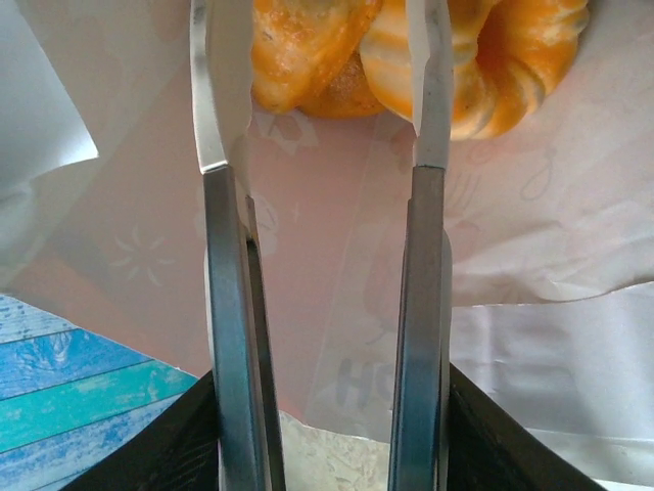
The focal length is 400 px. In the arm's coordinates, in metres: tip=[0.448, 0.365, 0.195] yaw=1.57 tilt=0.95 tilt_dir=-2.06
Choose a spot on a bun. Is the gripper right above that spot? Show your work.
Bun: at (307, 51)
Where the gripper would land: (499, 320)
Error right in the image ≈ -0.065 m
Error up in the image ≈ 0.103 m
Image right, in the arm's axes = (cos(yaw), sin(yaw)) = (cos(1.57), sin(1.57)) = (0.001, 1.000)
Image up, in the arm's axes = (-sin(yaw), cos(yaw)) = (-1.000, 0.001)
Move = error right × image right + error up × image up = -0.065 × (0.001, 1.000) + 0.103 × (-1.000, 0.001) = (-0.103, -0.065) m
Goal = tip + move = (0.448, 0.365) + (-0.103, -0.065) = (0.345, 0.300) m
Length of the move = √((-0.103)² + (-0.065)²) = 0.122 m
Lined up (within 0.02 m)? 0.122 ≥ 0.02, so no
